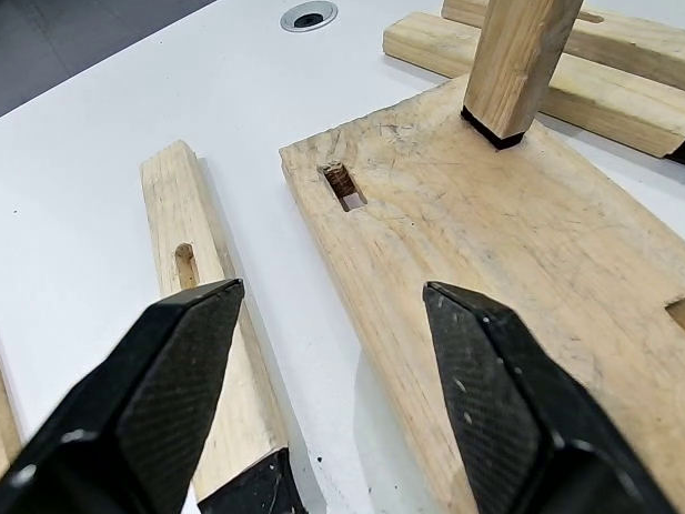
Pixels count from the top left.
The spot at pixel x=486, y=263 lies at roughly 15 cm from the camera.
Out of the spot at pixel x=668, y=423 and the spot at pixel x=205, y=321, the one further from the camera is the spot at pixel x=668, y=423.
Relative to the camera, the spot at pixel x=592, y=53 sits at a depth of 24 cm.
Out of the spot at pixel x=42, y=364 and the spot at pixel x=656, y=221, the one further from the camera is the spot at pixel x=42, y=364.
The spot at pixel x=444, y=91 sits 22 cm from the camera.
